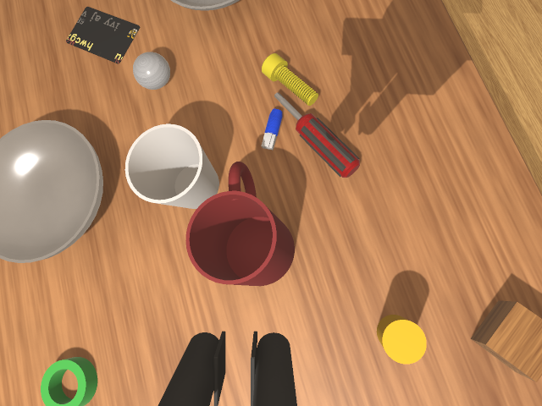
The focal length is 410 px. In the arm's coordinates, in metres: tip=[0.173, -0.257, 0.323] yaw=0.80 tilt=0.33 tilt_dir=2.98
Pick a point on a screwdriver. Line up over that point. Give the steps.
Screwdriver: at (323, 141)
Where the gripper would land: (310, 312)
Error right in the picture ≈ 0.016 m
Error up in the picture ≈ 0.161 m
Picture right, in the arm's axes = (cos(yaw), sin(yaw)) = (cos(0.80), sin(0.80)) = (0.697, 0.717)
Picture up, in the arm's axes = (-sin(yaw), cos(yaw)) = (-0.717, 0.697)
Move = error right × picture right + error up × picture up = 0.016 × (0.697, 0.717) + 0.161 × (-0.717, 0.697) = (-0.104, 0.124) m
Goal = tip + move = (0.173, -0.257) + (-0.104, 0.124) = (0.069, -0.133) m
Distance to move = √((-0.104)² + 0.124²) = 0.162 m
Lined up before the move (within 0.02 m)? 0.162 ≥ 0.02, so no
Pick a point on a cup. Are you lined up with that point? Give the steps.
Cup: at (170, 167)
Where the gripper would land: (310, 312)
Error right in the picture ≈ -0.141 m
Error up in the picture ≈ 0.143 m
Picture right, in the arm's axes = (cos(yaw), sin(yaw)) = (cos(0.80), sin(0.80)) = (0.697, 0.717)
Picture up, in the arm's axes = (-sin(yaw), cos(yaw)) = (-0.717, 0.697)
Move = error right × picture right + error up × picture up = -0.141 × (0.697, 0.717) + 0.143 × (-0.717, 0.697) = (-0.201, -0.001) m
Goal = tip + move = (0.173, -0.257) + (-0.201, -0.001) = (-0.028, -0.258) m
Distance to move = √((-0.201)² + (-0.001)²) = 0.201 m
Lined up (within 0.02 m)? 0.201 ≥ 0.02, so no
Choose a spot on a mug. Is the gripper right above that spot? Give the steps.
Mug: at (239, 236)
Where the gripper would land: (310, 312)
Error right in the picture ≈ -0.071 m
Error up in the picture ≈ 0.073 m
Picture right, in the arm's axes = (cos(yaw), sin(yaw)) = (cos(0.80), sin(0.80)) = (0.697, 0.717)
Picture up, in the arm's axes = (-sin(yaw), cos(yaw)) = (-0.717, 0.697)
Move = error right × picture right + error up × picture up = -0.071 × (0.697, 0.717) + 0.073 × (-0.717, 0.697) = (-0.102, 0.000) m
Goal = tip + move = (0.173, -0.257) + (-0.102, 0.000) = (0.071, -0.257) m
Distance to move = √((-0.102)² + 0.000²) = 0.102 m
Lined up (within 0.02 m)? 0.102 ≥ 0.02, so no
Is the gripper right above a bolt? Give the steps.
Bolt: at (289, 79)
Where the gripper would land: (310, 312)
Error right in the picture ≈ -0.019 m
Error up in the picture ≈ 0.232 m
Picture right, in the arm's axes = (cos(yaw), sin(yaw)) = (cos(0.80), sin(0.80)) = (0.697, 0.717)
Picture up, in the arm's axes = (-sin(yaw), cos(yaw)) = (-0.717, 0.697)
Move = error right × picture right + error up × picture up = -0.019 × (0.697, 0.717) + 0.232 × (-0.717, 0.697) = (-0.180, 0.148) m
Goal = tip + move = (0.173, -0.257) + (-0.180, 0.148) = (-0.007, -0.109) m
Distance to move = √((-0.180)² + 0.148²) = 0.233 m
Lined up (within 0.02 m)? 0.233 ≥ 0.02, so no
